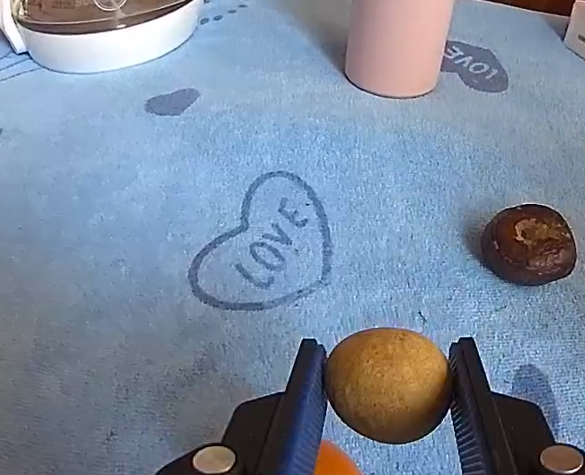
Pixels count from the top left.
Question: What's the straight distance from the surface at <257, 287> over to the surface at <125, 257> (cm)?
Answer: Looks like 5.8 cm.

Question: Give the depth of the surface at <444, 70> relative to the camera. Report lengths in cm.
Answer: Somewhere near 36.9 cm.

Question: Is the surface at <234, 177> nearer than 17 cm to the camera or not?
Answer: No.

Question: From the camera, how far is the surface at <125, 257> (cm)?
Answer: Its depth is about 22.6 cm.

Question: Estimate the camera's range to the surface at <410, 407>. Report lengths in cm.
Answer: About 10.5 cm from the camera.

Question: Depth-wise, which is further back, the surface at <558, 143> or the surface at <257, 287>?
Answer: The surface at <558, 143>, by depth.

